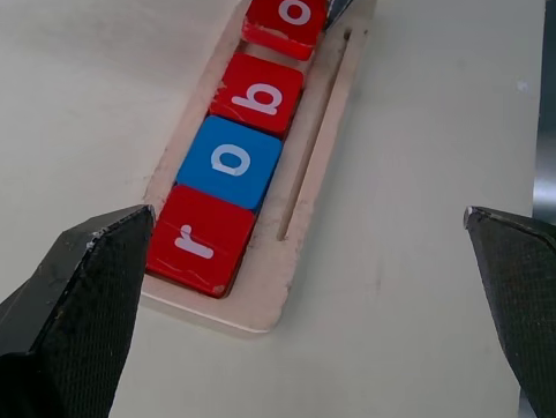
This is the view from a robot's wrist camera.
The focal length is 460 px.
true distance the surface at [388, 359] to the surface at [217, 22] (centimeters) ... 15.7
distance camera to the surface at [247, 8] (centimeters) ... 20.2
farthest of the surface at [308, 253] and the surface at [217, 22] ... surface at [217, 22]
the surface at [474, 162] depth from viewpoint (centimeters) ... 18.9
the surface at [59, 180] distance from viewpoint (centimeters) ... 16.6
the surface at [388, 359]/the surface at [450, 125] closer to camera ... surface at [388, 359]
